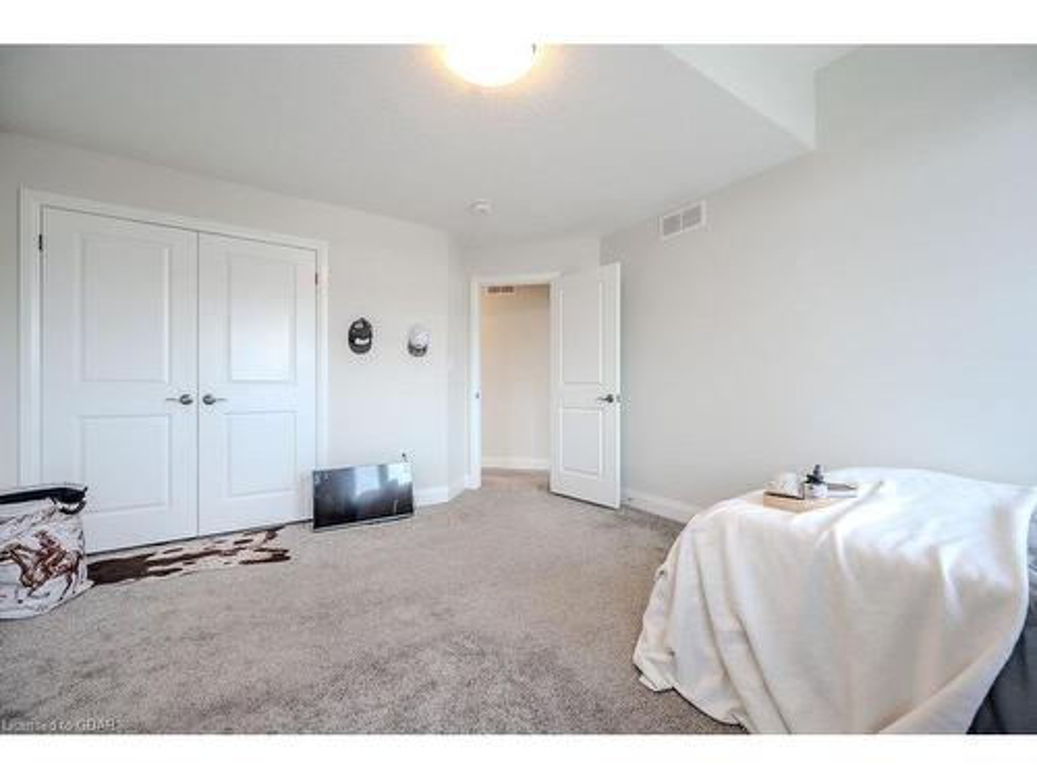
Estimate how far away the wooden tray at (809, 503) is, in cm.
136.8
